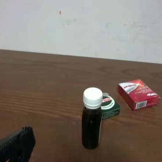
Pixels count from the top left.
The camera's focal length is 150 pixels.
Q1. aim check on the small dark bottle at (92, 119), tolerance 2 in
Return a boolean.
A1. false

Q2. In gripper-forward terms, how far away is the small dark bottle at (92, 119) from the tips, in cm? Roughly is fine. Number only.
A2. 10

